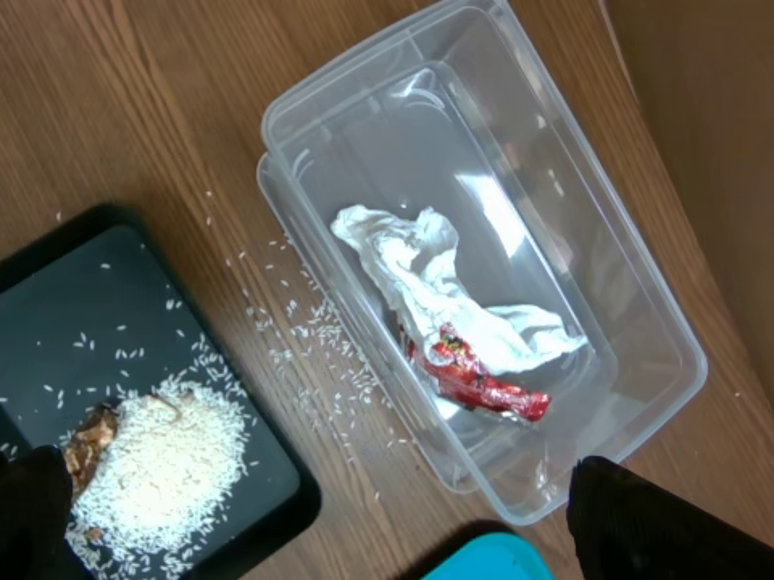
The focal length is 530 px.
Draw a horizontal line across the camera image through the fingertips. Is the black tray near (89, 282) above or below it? above
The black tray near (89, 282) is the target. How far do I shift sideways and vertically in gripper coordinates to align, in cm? left by 17; down by 9
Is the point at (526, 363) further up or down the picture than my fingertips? up
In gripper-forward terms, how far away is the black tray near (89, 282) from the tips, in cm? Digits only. 28
